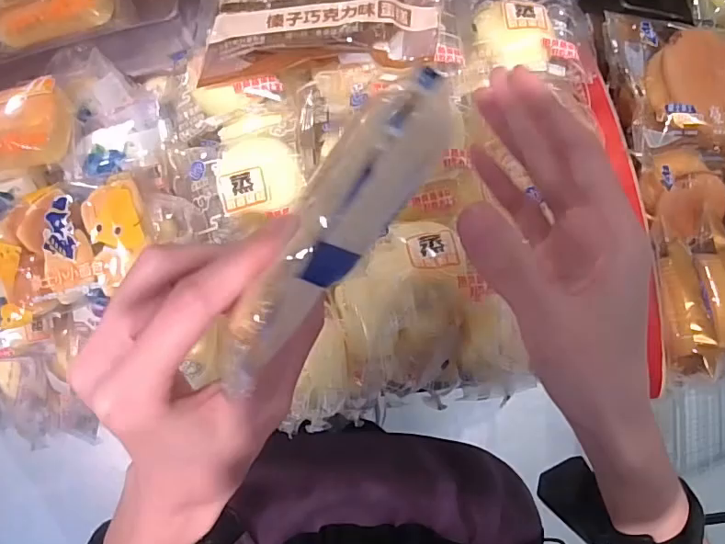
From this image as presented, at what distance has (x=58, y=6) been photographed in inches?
12.33

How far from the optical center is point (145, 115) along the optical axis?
36.9 centimetres

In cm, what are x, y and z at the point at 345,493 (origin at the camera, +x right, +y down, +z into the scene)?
(-1.1, 16.6, 40.4)

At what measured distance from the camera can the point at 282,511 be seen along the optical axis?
415mm

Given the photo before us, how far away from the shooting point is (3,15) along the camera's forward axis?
0.309 m

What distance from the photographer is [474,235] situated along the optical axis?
19.5cm

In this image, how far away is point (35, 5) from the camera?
1.016 feet

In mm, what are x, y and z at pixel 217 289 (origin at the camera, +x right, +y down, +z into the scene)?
(-46, 5, 177)

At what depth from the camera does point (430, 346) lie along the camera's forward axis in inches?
13.90

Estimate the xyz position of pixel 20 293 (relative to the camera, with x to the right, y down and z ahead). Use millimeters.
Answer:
(-217, 9, 314)

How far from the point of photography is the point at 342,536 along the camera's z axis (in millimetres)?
370

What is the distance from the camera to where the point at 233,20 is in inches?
12.76
